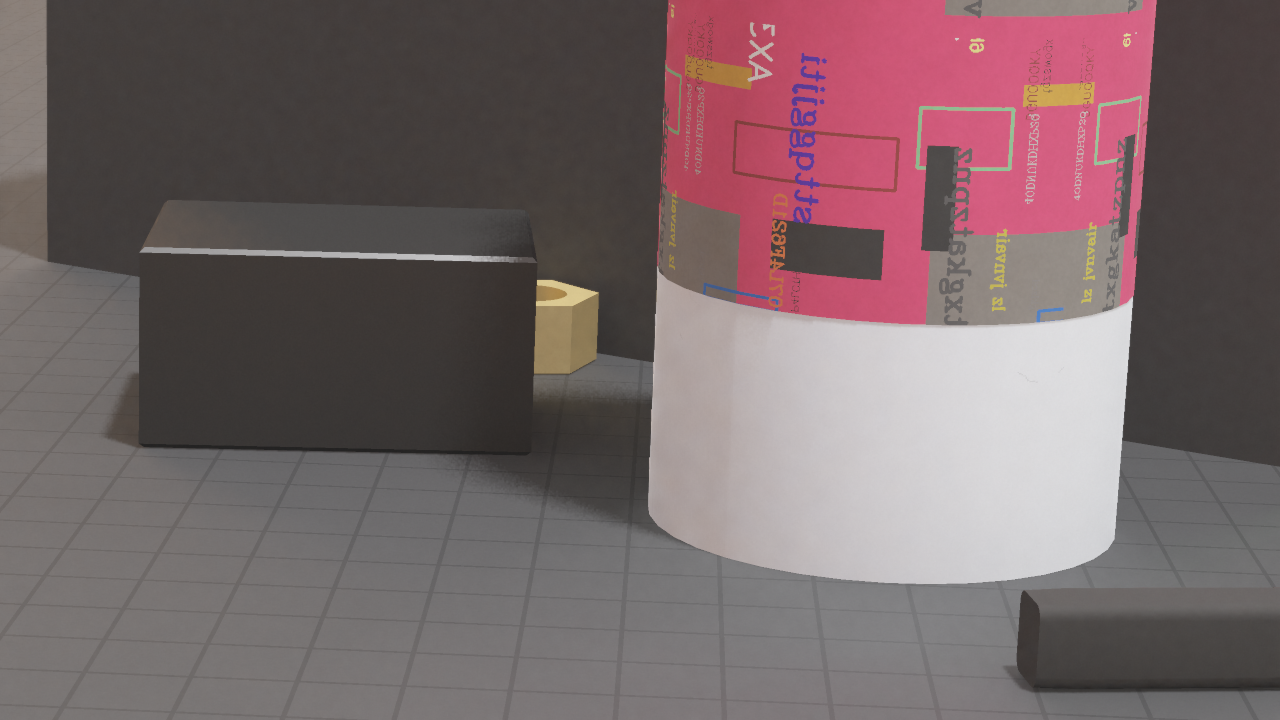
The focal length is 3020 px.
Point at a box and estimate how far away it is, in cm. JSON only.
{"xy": [337, 328], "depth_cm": 51.4}
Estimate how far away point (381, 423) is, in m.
0.52
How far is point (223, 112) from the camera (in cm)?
64.2
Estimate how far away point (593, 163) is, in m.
0.60
